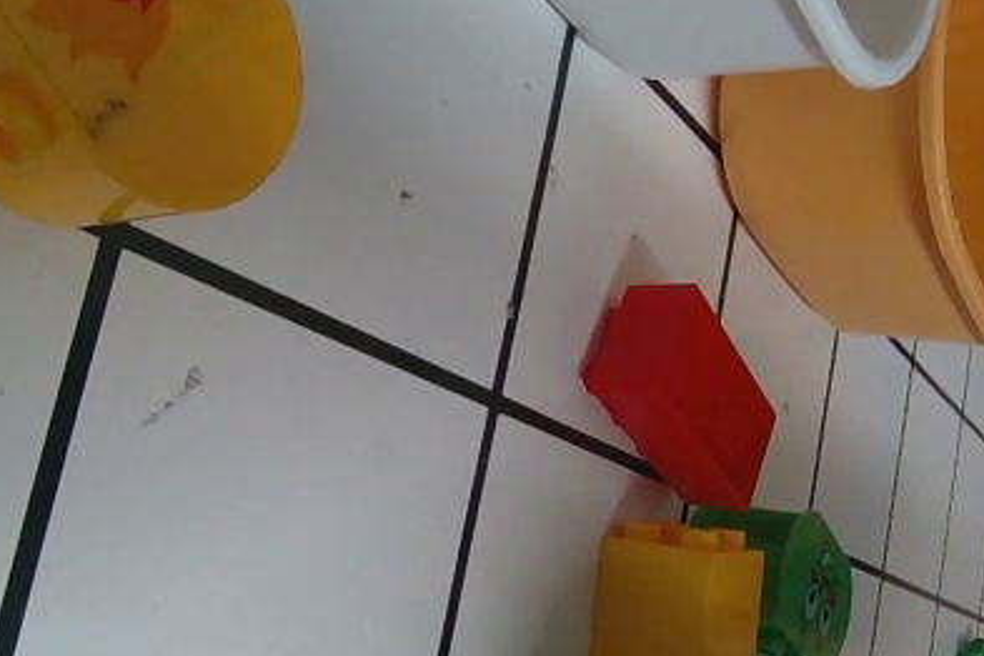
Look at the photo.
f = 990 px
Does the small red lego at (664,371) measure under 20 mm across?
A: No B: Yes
A
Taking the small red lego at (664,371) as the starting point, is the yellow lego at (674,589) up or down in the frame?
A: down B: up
A
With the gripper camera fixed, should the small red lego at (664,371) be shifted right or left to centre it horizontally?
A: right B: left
B
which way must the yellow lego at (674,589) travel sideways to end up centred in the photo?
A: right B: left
B
